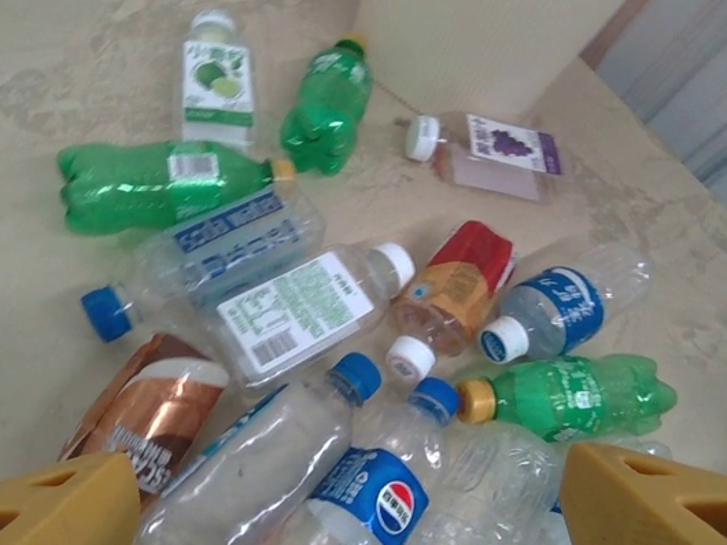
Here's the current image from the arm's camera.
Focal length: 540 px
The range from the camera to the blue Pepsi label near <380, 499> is 0.29 m.
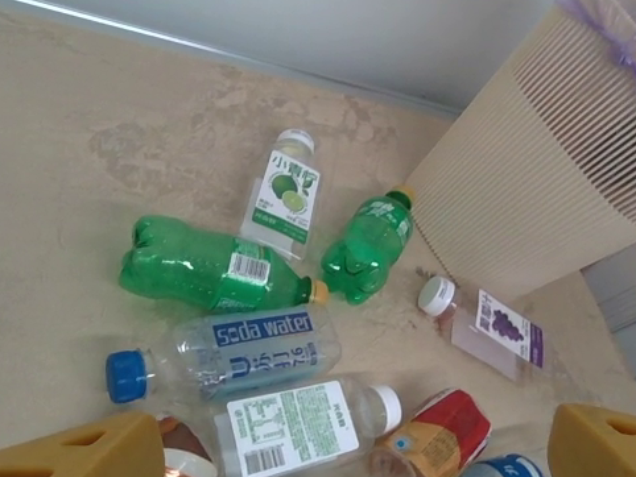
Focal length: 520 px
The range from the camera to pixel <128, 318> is 0.39 m.
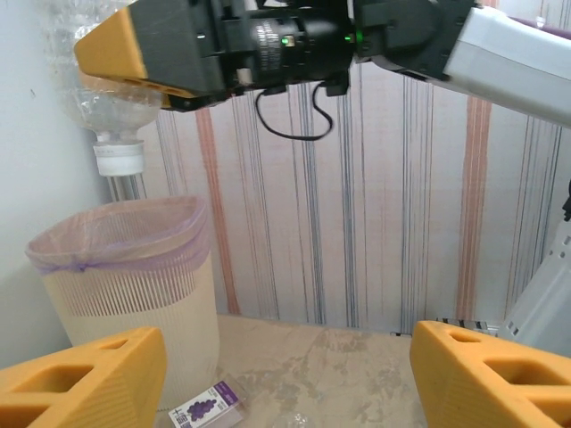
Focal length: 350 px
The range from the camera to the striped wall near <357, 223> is 0.71 m.
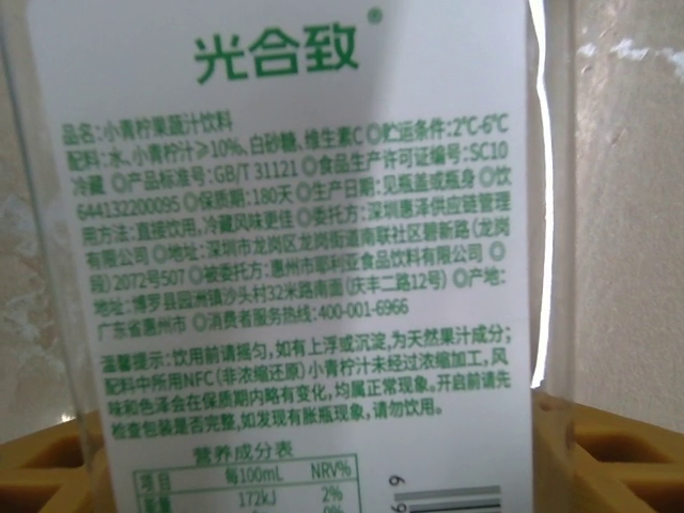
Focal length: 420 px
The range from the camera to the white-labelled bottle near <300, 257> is 0.05 m.
